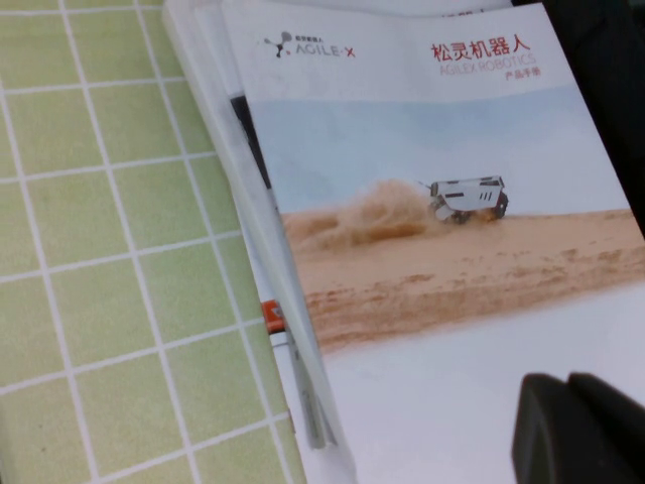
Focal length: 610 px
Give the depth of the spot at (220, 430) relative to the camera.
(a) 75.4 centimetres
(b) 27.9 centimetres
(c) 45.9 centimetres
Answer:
(b) 27.9 centimetres
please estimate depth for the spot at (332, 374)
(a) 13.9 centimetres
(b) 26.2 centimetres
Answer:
(b) 26.2 centimetres
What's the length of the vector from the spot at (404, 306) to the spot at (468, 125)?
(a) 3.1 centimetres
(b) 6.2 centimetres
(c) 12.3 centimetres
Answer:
(c) 12.3 centimetres
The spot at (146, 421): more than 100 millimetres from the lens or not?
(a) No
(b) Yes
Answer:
(b) Yes
